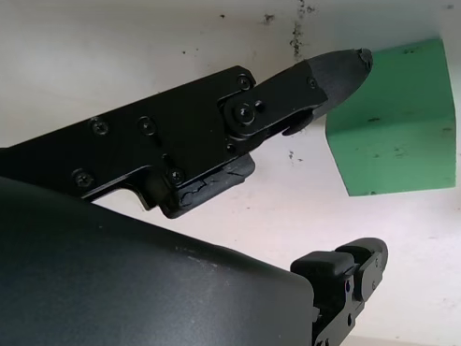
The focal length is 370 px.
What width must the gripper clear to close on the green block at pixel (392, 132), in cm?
4.5 centimetres
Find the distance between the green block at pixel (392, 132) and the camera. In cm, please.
13.2 centimetres
